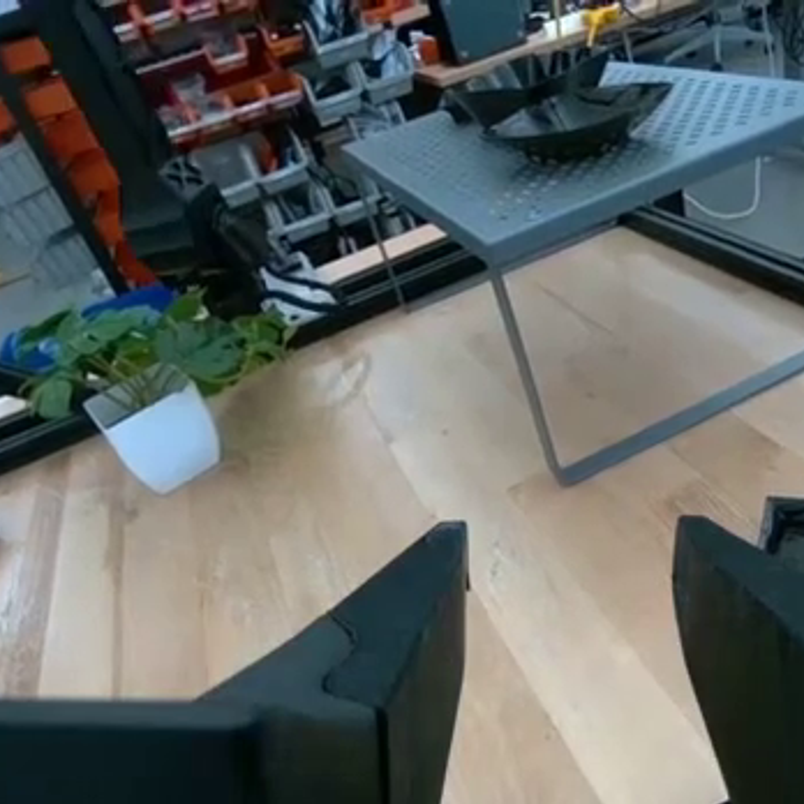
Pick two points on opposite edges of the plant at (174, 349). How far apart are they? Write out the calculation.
Actual span ≈ 18.5 cm
Edge pixels: (49, 368), (289, 332)
Span in the image = √((289 − 49)² + (368 − 332)²) = 243 px
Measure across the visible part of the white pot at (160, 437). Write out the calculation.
Actual span ≈ 6.4 cm
Edge pixels: (117, 452), (202, 401)
Span in the image = √((202 − 117)² + (452 − 401)²) = 99 px
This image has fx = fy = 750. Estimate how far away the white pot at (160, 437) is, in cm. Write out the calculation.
Depth = focal length × actual span / span in the image = 750 × 6.4 / 99 = 48.5 cm
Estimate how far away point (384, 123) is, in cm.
210.9
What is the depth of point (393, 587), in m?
0.080
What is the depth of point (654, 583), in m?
0.361
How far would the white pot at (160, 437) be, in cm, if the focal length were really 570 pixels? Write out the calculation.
Depth = focal length × actual span / span in the image = 570 × 6.4 / 99 = 36.8 cm
